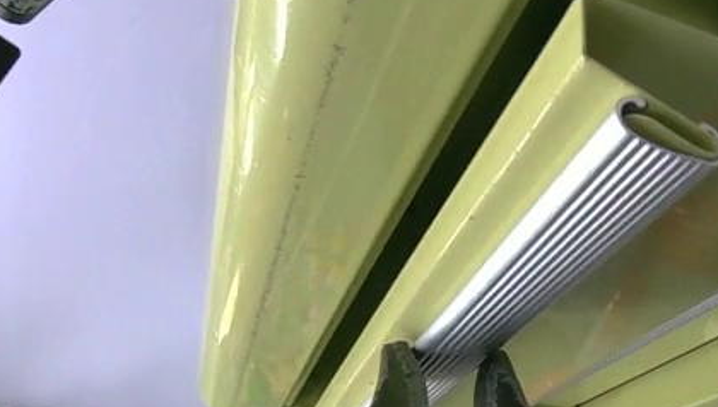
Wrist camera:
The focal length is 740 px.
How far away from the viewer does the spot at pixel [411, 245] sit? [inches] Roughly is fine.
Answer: about 6 in
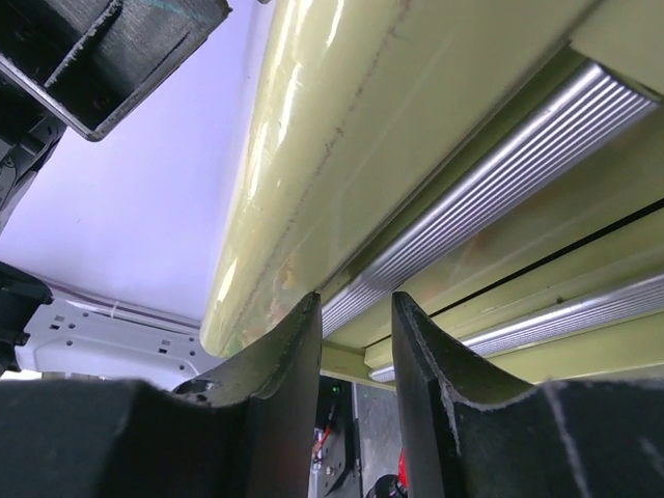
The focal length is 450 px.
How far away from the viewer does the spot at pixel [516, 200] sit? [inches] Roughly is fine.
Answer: about 4 in
